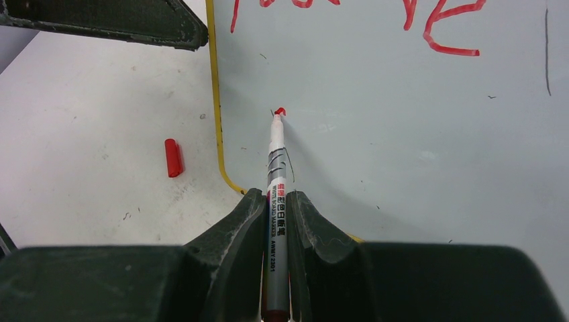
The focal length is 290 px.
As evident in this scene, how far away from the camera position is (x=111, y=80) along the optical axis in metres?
0.375

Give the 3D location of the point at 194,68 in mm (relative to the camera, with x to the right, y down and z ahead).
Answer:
(-104, -109, 343)

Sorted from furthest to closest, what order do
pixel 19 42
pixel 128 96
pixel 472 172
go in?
pixel 19 42 > pixel 128 96 > pixel 472 172

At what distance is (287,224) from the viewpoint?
0.392 ft

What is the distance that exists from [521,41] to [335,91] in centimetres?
8.1

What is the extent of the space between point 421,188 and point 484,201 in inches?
1.19

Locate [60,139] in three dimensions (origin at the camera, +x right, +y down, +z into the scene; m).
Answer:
(-0.280, -0.027, 0.363)

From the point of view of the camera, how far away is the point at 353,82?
153mm

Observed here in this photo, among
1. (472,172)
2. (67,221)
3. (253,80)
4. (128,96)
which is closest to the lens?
(472,172)

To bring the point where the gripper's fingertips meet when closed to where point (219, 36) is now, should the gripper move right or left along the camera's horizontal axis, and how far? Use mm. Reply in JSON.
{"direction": "left", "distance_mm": 36}

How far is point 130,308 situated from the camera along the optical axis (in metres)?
0.028

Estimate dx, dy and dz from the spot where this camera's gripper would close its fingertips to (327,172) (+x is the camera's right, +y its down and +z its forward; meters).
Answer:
(0.033, -0.010, 0.043)

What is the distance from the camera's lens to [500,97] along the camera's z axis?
124 mm

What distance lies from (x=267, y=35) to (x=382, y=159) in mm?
97

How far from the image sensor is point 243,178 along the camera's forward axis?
240mm

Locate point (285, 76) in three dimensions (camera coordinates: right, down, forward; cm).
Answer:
(0.2, -4.9, 17.2)

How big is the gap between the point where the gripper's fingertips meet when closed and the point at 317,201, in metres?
0.068

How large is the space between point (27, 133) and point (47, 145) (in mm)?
46

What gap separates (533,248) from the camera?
0.149 meters

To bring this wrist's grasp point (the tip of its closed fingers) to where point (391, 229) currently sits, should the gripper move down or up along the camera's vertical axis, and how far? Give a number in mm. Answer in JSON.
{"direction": "down", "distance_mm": 27}

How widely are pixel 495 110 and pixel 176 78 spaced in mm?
320

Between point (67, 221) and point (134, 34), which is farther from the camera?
point (67, 221)

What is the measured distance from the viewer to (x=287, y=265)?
108mm

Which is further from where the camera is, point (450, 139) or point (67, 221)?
point (67, 221)

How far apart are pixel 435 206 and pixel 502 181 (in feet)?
0.117

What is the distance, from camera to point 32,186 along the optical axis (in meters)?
0.349

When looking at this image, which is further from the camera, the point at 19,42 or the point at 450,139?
the point at 19,42
